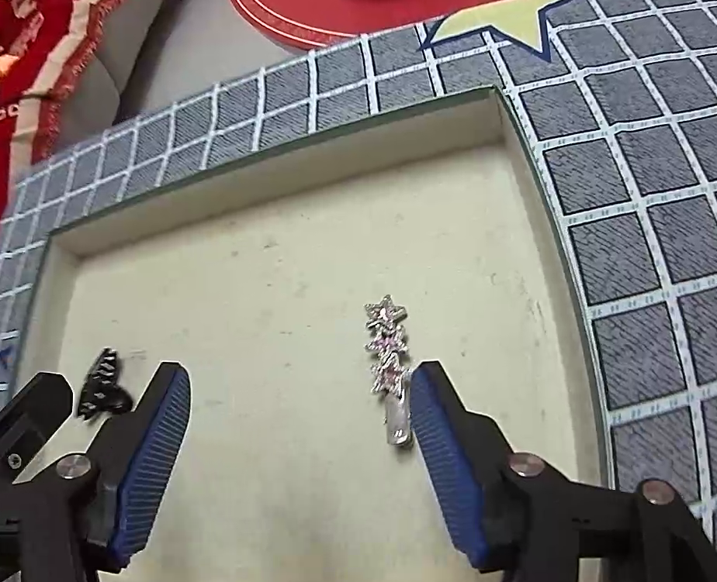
Operator: In this picture, how far from the camera is the point at (209, 518), in cm?
Robot: Approx. 18.7 cm.
Operator: In this picture, how far from the camera is the silver star hair clip located at (386, 364), in cm?
Robot: Approx. 19.2 cm.
Operator: In this picture, how far from the camera is the point at (237, 165), in cm?
Robot: Approx. 23.0 cm.
Operator: In this picture, how far from the camera is the point at (260, 112), in cm?
Robot: Approx. 29.7 cm.
Operator: In this picture, how far from the camera is the point at (19, 438), in cm?
Robot: Approx. 12.0 cm.
